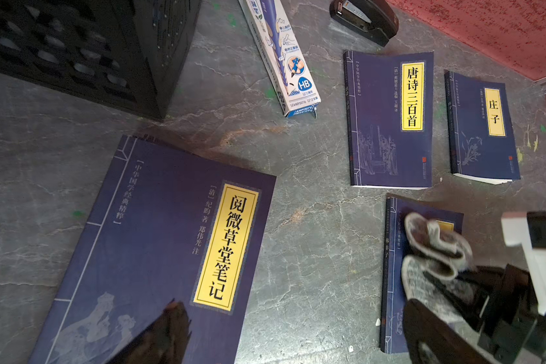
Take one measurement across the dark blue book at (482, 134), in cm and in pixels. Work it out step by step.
True span ≈ 19.0 cm
Endpoints: (479, 80), (486, 182)
Span in pixels = √((486 − 479)² + (182 − 80)²) = 102 px
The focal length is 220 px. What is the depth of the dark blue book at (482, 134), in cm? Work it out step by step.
Distance from the camera = focal length × true span ÷ span in pixels = 220 × 19.0 ÷ 102 = 41.0 cm
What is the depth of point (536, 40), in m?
0.482
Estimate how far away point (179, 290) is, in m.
0.171
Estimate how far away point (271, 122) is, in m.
0.262
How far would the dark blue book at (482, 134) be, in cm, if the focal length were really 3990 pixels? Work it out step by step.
Distance from the camera = focal length × true span ÷ span in pixels = 3990 × 19.0 ÷ 102 = 743.2 cm
